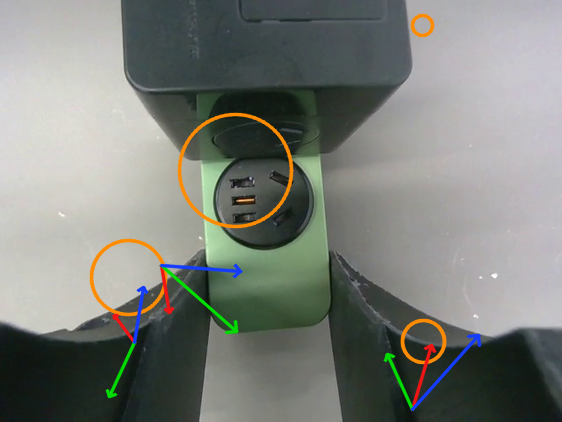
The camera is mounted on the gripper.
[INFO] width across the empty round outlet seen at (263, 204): 3.5 cm.
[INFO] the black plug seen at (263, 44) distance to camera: 6.8 cm.
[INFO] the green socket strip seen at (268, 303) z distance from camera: 12.7 cm.
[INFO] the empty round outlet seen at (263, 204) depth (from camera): 12.5 cm.
